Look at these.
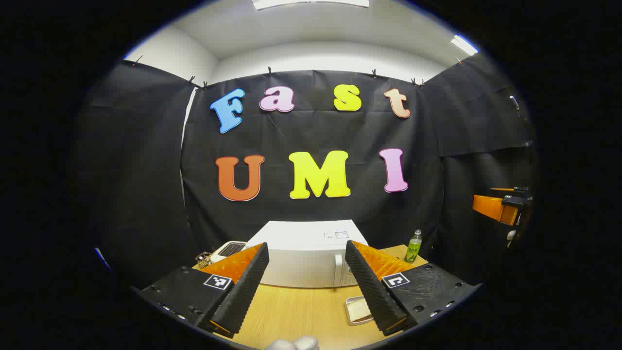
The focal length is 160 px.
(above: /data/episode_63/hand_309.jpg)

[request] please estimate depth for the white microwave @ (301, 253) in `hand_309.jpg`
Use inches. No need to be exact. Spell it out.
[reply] sixteen inches
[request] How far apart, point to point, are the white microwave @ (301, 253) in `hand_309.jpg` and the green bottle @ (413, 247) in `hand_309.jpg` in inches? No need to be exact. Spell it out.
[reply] nineteen inches
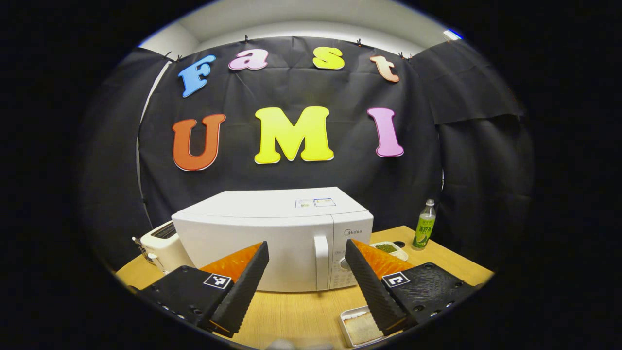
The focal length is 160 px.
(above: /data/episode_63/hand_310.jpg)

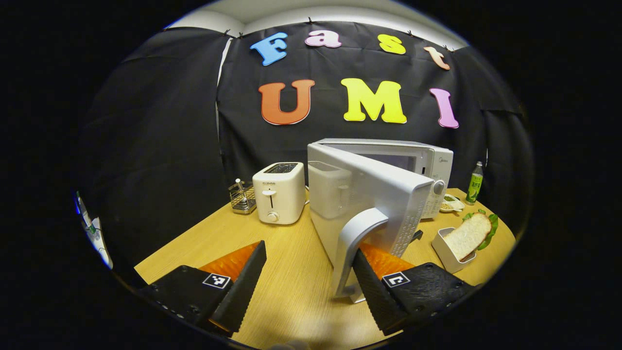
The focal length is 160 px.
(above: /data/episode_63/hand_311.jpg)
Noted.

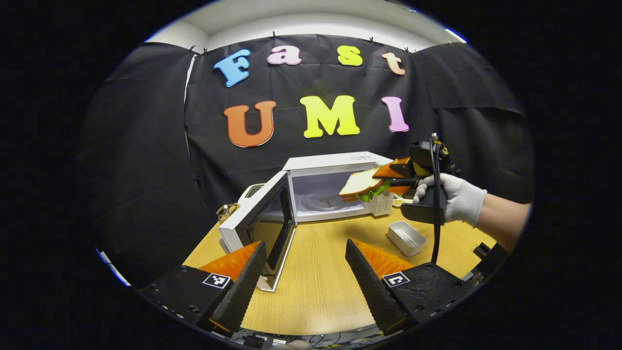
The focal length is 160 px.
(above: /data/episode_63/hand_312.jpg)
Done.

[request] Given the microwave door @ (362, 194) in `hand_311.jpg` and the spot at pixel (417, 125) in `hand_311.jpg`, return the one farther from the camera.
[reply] the spot at pixel (417, 125) in `hand_311.jpg`
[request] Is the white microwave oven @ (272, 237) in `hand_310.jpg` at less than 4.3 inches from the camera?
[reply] no
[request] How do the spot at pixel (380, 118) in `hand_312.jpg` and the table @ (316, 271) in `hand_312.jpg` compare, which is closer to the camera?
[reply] the table @ (316, 271) in `hand_312.jpg`
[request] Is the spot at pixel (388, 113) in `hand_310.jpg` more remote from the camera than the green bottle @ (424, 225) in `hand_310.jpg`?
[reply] yes
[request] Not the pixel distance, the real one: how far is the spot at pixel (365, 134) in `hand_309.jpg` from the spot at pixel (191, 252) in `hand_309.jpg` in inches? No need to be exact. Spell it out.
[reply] fifty-six inches
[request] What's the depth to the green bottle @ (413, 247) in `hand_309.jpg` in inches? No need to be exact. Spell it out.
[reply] nineteen inches
